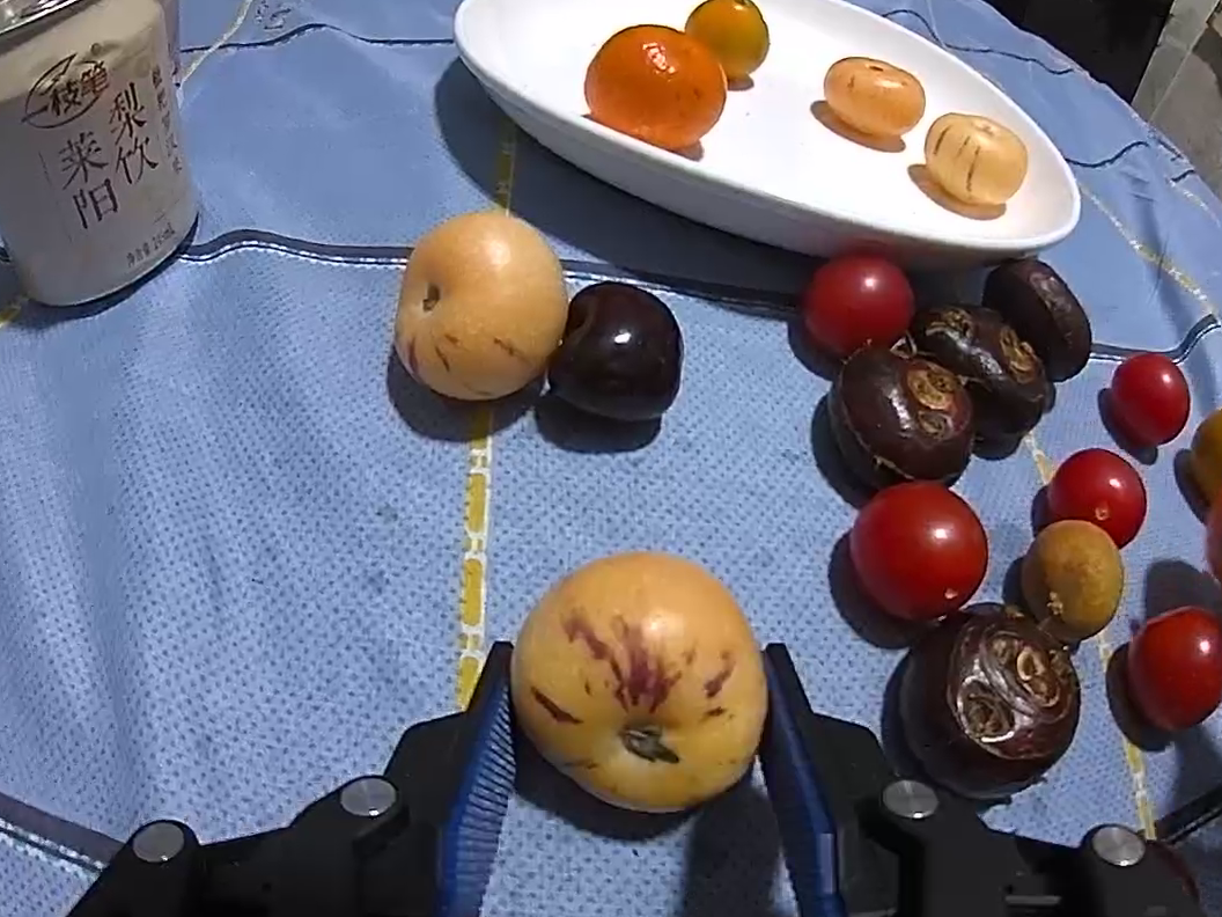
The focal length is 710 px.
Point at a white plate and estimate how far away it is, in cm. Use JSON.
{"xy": [540, 22], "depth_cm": 26.1}
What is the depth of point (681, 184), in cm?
17.2
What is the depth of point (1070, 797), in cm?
13.1
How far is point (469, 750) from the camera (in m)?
0.09
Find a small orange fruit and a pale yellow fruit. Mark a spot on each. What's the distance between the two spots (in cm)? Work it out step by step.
Small orange fruit: at (656, 85), depth ≈ 19.0 cm
Pale yellow fruit: at (637, 665), depth ≈ 9.4 cm
Offset across the image ≈ 14.6 cm
Depth offset = 19.0 - 9.4 = 9.6 cm
Distance = sqrt(offset across the image^2 + depth offset^2) = sqrt(14.6^2 + 9.6^2) = 17.5 cm
